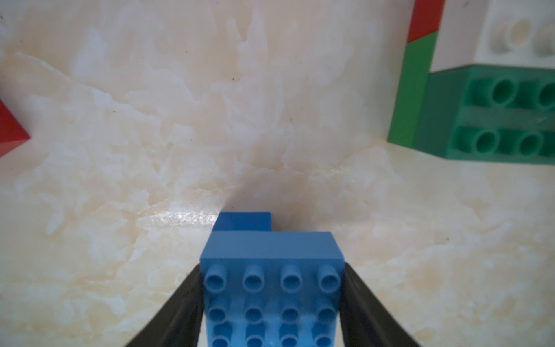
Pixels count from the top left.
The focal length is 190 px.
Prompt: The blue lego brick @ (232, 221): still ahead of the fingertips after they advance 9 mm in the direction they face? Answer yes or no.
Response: Yes

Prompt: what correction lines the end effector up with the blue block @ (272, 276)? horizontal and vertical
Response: Left: 0 mm / up: 14 mm

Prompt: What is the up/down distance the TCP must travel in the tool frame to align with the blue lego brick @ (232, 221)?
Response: Up: 15 mm

